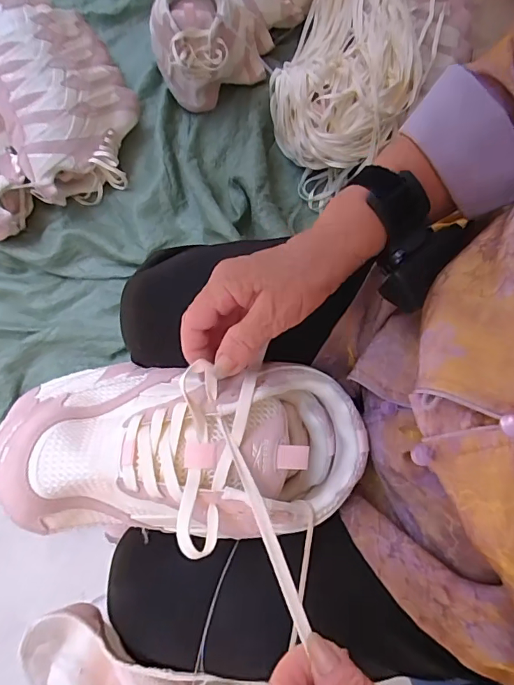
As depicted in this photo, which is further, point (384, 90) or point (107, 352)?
point (107, 352)

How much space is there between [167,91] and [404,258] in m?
0.726

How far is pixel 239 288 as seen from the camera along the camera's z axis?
275mm

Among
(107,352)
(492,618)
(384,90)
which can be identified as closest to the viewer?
(492,618)

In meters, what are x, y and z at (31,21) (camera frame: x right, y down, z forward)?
(-0.390, -0.566, 0.751)

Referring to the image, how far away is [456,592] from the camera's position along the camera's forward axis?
0.294 m

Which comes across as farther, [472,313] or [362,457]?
[362,457]

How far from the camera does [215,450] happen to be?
305mm

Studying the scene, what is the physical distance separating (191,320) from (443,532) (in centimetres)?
21.9

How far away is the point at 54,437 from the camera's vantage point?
312 millimetres

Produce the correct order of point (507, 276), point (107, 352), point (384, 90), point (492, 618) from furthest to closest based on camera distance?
point (107, 352) > point (384, 90) > point (492, 618) > point (507, 276)

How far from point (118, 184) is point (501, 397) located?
79.0cm

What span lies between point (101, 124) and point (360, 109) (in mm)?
447

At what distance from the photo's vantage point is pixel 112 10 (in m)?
0.906

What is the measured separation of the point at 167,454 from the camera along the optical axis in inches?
11.84

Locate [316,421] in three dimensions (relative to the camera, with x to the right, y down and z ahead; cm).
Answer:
(4.9, 5.8, 35.2)

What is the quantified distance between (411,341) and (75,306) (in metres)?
0.644

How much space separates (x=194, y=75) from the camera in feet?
2.508

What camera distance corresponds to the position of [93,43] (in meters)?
0.798

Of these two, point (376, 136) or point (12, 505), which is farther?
point (376, 136)

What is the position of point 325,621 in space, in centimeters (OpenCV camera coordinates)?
(5.2, 19.4, 33.8)

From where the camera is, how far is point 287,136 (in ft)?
2.549

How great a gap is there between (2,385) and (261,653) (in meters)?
0.589
